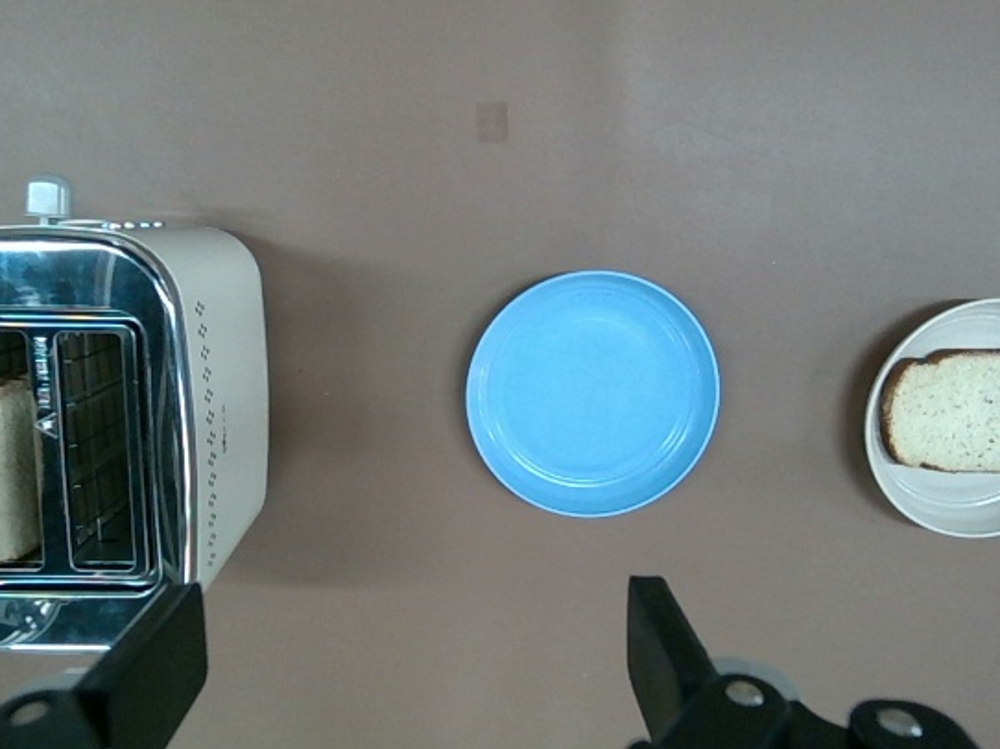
[request] How far from the tips of my gripper is the toaster near (x=213, y=390)? I need it in cm.
[reply] The gap is 31 centimeters.
